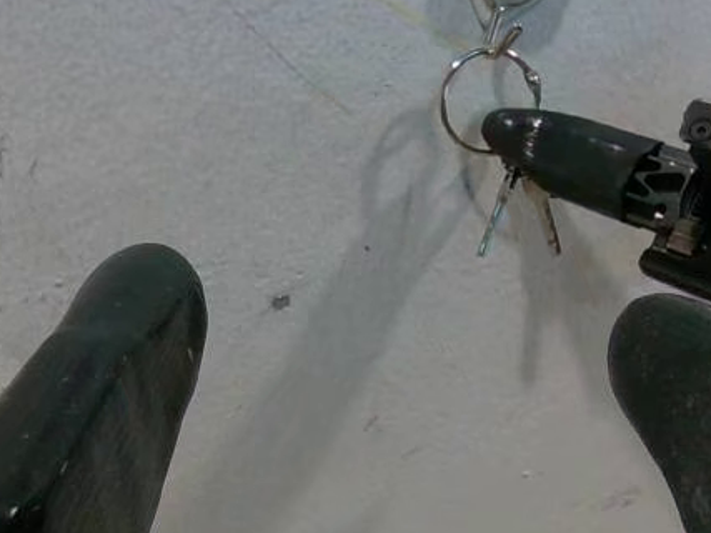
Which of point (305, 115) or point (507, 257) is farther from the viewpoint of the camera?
point (507, 257)

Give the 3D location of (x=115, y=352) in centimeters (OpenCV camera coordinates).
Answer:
(-2.5, 0.9, 7.2)

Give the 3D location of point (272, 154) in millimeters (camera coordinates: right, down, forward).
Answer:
(-32, -43, 261)

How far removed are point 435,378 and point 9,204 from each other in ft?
0.651

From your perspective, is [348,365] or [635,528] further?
[635,528]

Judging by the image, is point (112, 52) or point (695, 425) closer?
point (695, 425)

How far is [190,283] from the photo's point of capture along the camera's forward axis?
9.6cm

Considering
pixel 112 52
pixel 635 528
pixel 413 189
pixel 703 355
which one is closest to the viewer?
pixel 703 355

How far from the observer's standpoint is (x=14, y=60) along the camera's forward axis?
0.221m

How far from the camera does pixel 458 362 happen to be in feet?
1.077

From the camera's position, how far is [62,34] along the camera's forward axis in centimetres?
22.2

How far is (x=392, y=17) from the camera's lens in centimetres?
25.4

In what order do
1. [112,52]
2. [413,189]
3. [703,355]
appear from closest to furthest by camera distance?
[703,355] → [112,52] → [413,189]

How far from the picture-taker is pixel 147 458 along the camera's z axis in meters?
0.079

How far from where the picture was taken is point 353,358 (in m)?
0.309

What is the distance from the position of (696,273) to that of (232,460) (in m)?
0.209

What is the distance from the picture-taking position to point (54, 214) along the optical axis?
0.243 meters

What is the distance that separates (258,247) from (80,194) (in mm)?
69

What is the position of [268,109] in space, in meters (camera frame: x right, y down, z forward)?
(-0.032, -0.058, 0.254)

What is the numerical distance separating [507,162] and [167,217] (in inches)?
5.49

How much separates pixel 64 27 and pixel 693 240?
0.719 ft

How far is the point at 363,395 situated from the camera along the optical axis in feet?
1.046

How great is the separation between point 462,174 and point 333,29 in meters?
0.081
